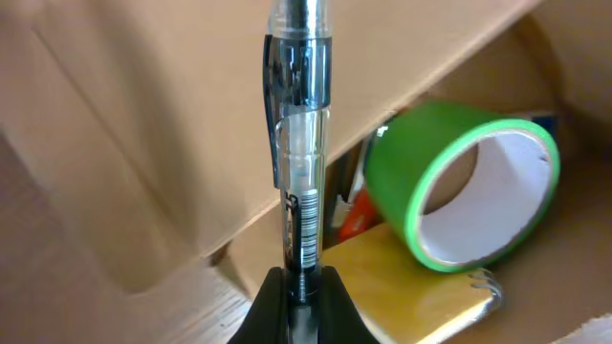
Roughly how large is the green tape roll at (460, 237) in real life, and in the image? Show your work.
Actual size ~ 8.4 cm
Edges: (395, 229), (531, 122)
Size in the image = sqrt((531 - 395)**2 + (229 - 122)**2) = 173 px
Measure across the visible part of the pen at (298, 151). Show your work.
Actual size ~ 1.3 cm
Edges: (270, 151), (325, 152)
Size in the image = sqrt((325 - 270)**2 + (152 - 151)**2) = 55 px
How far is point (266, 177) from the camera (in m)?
0.122
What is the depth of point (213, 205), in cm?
12.8
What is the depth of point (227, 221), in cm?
12.8
